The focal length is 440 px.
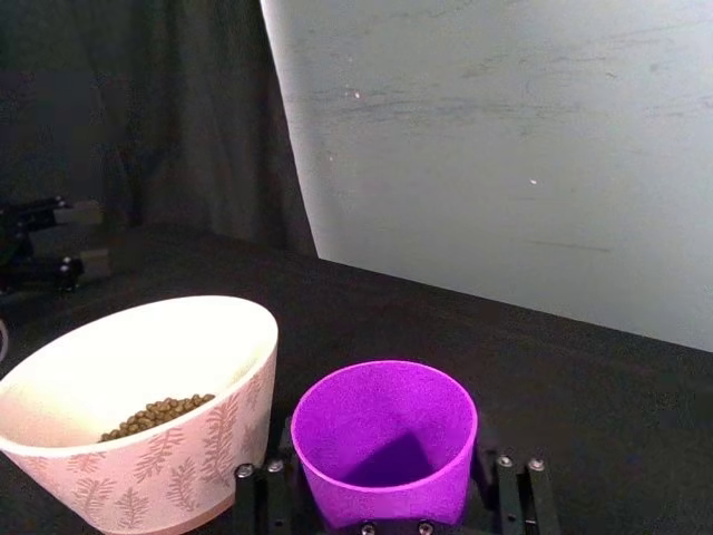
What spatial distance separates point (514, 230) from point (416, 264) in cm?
20.8

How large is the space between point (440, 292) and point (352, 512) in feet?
1.016

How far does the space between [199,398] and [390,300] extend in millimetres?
197

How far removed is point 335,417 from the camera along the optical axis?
0.513ft

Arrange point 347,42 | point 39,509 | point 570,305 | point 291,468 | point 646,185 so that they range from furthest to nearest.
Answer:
point 347,42, point 570,305, point 646,185, point 39,509, point 291,468

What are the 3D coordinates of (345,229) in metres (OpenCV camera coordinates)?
(-0.020, -0.082, 0.921)

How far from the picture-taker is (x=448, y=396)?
0.150 meters

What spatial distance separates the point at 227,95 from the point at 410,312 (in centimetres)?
63.6

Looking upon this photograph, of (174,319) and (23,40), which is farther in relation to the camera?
(23,40)

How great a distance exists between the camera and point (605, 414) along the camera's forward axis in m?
0.258

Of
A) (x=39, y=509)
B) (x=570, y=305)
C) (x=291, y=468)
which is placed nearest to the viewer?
(x=291, y=468)

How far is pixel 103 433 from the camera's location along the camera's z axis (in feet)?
0.821

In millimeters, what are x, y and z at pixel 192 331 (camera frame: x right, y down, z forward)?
(-104, 40, 278)

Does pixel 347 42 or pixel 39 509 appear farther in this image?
pixel 347 42

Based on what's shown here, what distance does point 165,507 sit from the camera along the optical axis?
0.616ft

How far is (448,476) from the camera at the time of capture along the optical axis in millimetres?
117

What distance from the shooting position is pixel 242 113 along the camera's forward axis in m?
0.830

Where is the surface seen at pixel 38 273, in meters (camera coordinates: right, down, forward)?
(-0.220, 0.004, 0.301)

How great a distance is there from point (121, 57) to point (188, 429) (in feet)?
2.618

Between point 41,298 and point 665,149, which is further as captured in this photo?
point 41,298

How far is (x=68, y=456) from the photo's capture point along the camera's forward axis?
6.21 inches

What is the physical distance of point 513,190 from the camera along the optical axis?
25.69 inches

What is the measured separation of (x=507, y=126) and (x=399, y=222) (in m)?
0.264
